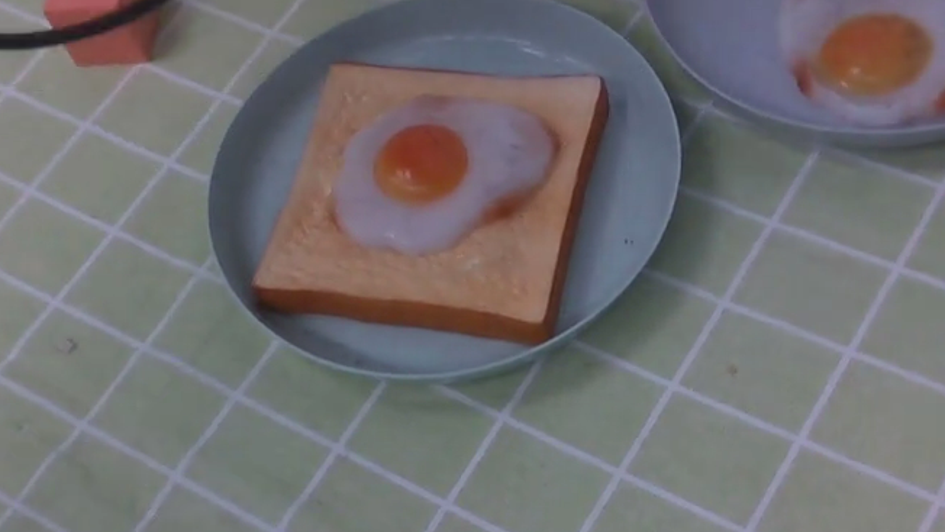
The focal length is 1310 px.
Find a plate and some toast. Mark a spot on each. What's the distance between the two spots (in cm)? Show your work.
Plate: pixel (465, 31), depth ≈ 55.7 cm
Toast: pixel (479, 289), depth ≈ 48.0 cm
Gap in the image plane ≈ 11.7 cm
Depth gap = 55.7 − 48.0 = 7.7 cm
Distance = √(gap in the image plane² + depth gap²) = √(11.7² + 7.7²) = 14.0 cm
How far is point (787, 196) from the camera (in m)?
0.497
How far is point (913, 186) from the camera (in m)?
0.490
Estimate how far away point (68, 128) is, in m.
0.583
